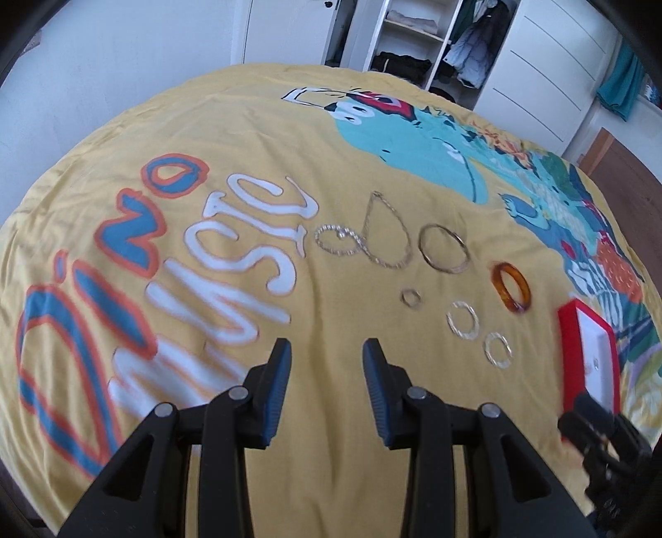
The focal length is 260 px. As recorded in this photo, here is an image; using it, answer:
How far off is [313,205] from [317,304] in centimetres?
12.0

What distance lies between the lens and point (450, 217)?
31.4cm

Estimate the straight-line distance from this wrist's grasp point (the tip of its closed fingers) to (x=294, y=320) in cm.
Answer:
6.5

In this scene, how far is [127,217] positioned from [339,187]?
25.2cm

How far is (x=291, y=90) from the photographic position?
0.507 meters

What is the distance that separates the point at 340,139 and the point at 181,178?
9.94 inches

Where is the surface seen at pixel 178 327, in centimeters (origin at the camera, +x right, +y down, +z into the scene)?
(-10.9, 3.5, 16.1)

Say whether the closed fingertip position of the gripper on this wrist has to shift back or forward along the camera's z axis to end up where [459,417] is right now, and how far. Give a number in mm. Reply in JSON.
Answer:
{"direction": "back", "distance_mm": 62}

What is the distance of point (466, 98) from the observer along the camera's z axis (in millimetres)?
1161

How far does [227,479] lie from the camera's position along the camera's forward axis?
0.043 m

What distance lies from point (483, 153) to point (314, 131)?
48.1 centimetres

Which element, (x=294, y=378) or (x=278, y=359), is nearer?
(x=278, y=359)

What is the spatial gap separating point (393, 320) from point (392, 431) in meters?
0.154

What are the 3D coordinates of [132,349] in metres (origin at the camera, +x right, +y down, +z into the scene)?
(-0.142, 0.051, 0.140)

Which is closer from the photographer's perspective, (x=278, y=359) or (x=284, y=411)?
(x=278, y=359)

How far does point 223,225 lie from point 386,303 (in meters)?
0.168

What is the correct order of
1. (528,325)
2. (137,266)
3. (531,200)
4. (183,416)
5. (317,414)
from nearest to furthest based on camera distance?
(183,416) < (317,414) < (137,266) < (528,325) < (531,200)

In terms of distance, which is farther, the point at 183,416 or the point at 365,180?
the point at 365,180

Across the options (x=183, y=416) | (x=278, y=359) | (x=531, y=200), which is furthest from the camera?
(x=531, y=200)

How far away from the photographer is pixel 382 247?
0.261 m

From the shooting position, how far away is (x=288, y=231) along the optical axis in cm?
24.0

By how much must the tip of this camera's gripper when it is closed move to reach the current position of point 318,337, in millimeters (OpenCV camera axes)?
(-7, 9, 57)

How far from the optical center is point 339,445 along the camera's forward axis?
0.471 ft

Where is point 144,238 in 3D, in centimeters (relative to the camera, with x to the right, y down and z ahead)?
(-17.6, -3.8, 19.5)

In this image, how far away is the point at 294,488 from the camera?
0.396 feet

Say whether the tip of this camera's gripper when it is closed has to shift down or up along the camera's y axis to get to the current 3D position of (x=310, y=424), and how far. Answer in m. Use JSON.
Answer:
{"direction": "down", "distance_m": 0.062}

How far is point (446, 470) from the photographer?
1.74 inches
